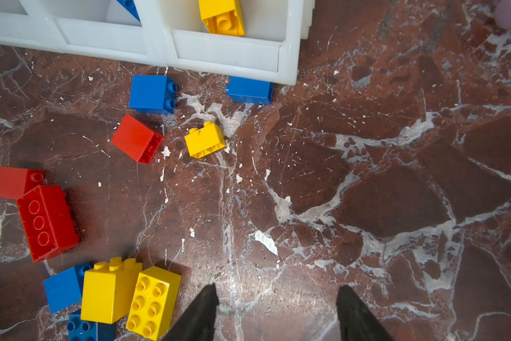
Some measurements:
Turning the photo upside down by flipping it top to bottom, on which side would the small blue plastic brick at 153,89 appear, left or right?
Left

Which way should a virtual pan shift the view, left or right, so that the red lego at 137,140 drifts toward the edge?
Right

Would turning the camera left swing it away from or toward the red lego at 137,140?
Toward

